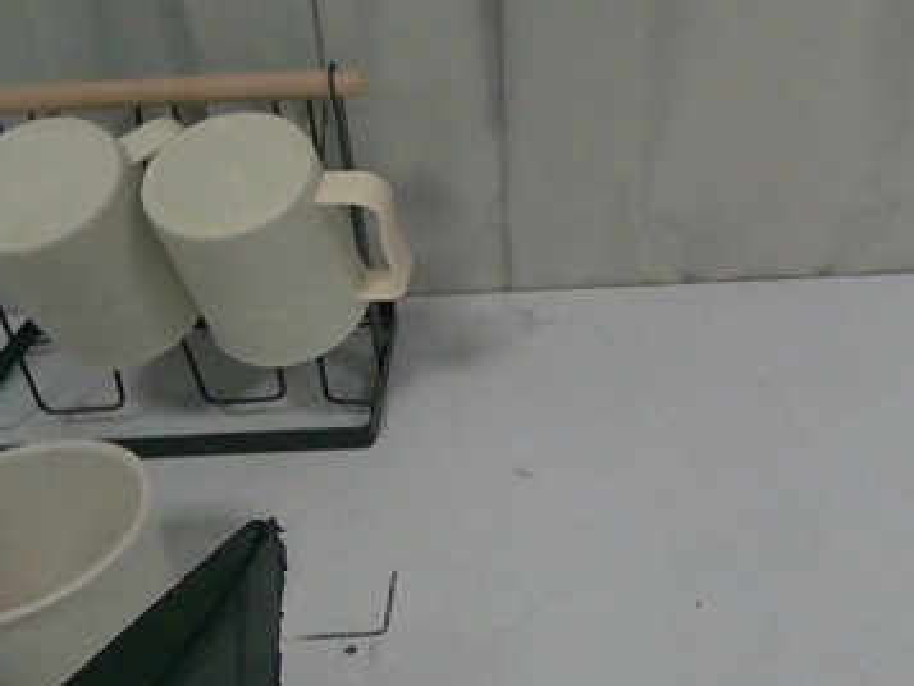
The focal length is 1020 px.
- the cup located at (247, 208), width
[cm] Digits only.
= 9
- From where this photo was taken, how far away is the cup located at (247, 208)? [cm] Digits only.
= 42
